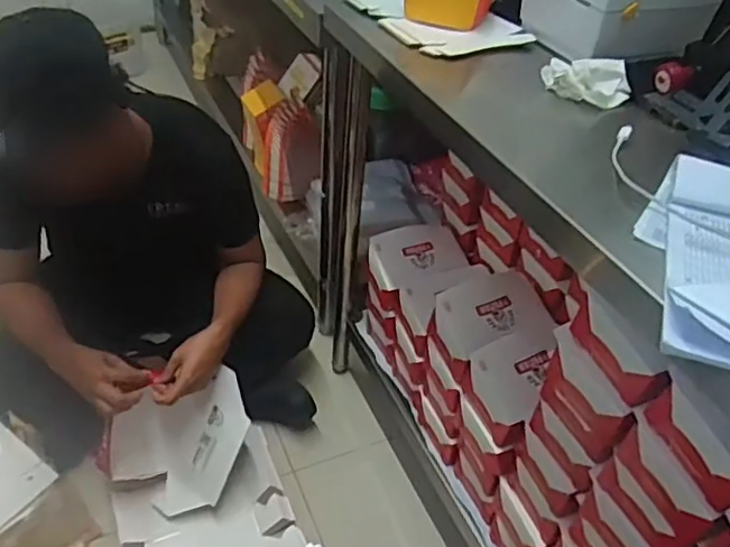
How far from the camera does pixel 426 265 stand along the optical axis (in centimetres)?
120.5

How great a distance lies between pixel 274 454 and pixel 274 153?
73.4 centimetres

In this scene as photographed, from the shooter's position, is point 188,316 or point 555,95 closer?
point 555,95

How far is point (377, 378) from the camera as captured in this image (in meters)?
1.319

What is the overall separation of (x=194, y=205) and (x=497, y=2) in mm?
651

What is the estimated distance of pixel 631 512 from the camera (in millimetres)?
722

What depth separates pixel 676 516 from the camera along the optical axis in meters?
0.652

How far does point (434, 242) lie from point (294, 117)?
0.533 m

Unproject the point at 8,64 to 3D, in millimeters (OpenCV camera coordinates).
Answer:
(-492, -290, 916)

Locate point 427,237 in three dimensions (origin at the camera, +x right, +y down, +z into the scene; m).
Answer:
(0.120, -0.070, 1.250)

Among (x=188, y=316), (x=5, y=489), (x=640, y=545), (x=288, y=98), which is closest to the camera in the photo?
(x=640, y=545)

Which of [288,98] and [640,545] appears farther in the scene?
[288,98]

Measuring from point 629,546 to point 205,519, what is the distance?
0.754 meters

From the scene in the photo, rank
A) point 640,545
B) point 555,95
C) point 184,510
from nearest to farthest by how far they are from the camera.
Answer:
point 640,545
point 555,95
point 184,510

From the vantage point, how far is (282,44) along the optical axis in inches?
65.48

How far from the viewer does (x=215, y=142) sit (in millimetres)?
1204

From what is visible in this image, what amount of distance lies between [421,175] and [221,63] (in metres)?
0.919

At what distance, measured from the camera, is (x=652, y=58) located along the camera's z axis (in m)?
0.893

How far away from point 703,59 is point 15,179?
3.249 feet

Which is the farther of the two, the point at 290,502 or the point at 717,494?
the point at 290,502

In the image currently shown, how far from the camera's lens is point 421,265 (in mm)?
1203

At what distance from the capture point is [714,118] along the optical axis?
2.290 ft

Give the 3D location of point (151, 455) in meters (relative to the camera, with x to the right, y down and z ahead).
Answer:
(-0.391, 0.335, 1.227)
